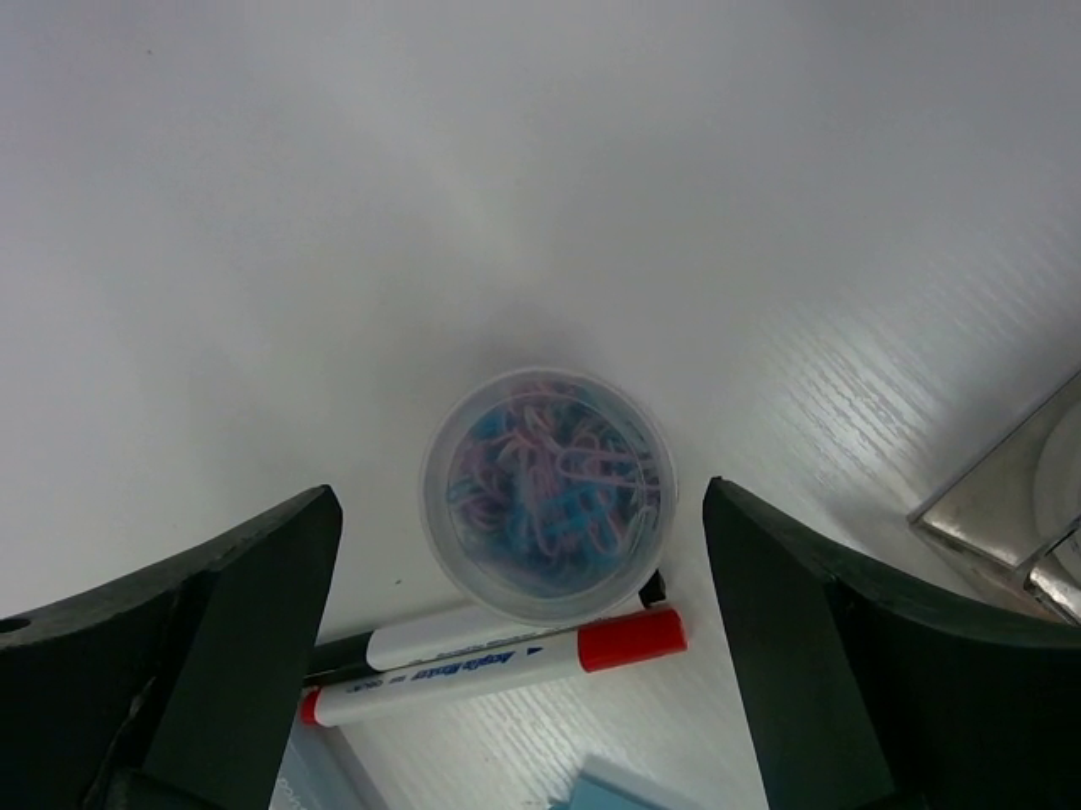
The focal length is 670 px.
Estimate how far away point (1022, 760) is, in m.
0.055
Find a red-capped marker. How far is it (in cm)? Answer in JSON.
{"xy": [651, 633], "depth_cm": 18.9}
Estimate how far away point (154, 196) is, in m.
0.226
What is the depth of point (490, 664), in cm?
19.7
